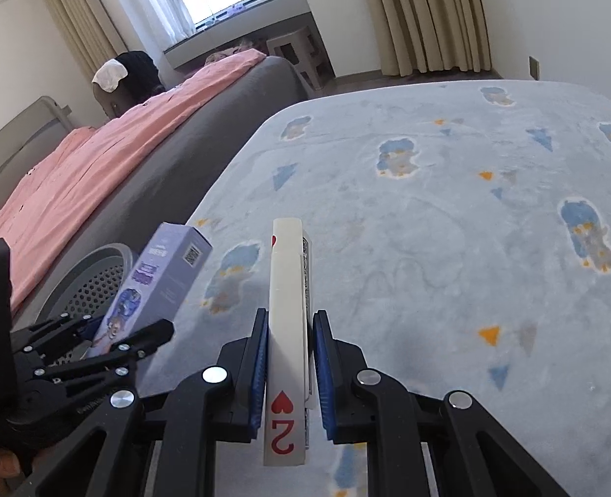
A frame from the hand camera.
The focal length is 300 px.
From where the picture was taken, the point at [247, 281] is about 27.8 centimeters away.
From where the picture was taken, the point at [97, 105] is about 219.8 centimeters away.
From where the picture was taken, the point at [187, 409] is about 6.1 centimeters away.
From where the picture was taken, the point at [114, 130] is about 71.5 centimeters away.
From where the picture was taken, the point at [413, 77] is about 157.3 centimeters away.
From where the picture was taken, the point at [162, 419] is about 6.1 centimeters away.
